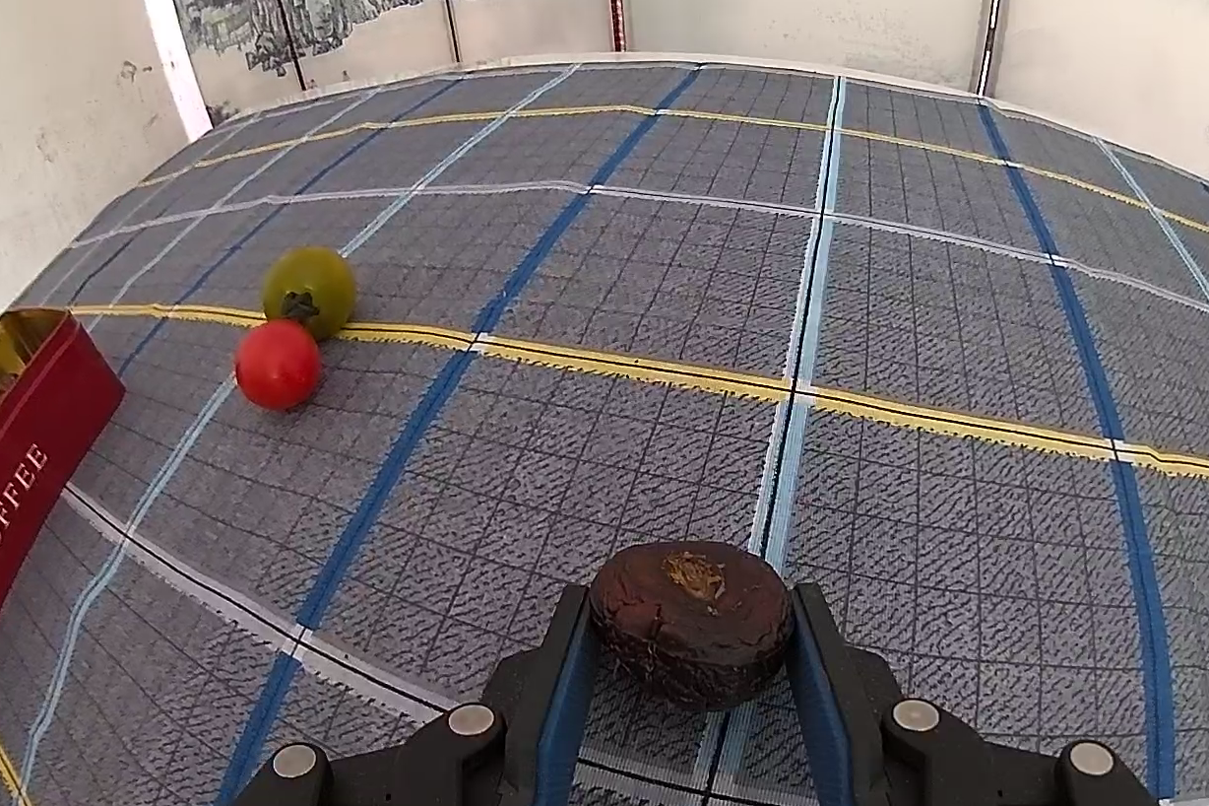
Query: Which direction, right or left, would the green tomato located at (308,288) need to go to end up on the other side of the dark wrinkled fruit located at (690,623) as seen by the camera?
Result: Right
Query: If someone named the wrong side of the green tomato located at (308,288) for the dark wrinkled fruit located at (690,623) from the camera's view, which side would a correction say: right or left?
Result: Right
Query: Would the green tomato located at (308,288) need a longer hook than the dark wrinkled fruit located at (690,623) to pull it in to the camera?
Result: Yes
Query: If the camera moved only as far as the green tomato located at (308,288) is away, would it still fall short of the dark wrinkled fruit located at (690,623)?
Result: No
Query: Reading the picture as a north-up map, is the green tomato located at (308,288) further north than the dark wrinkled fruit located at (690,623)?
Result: Yes
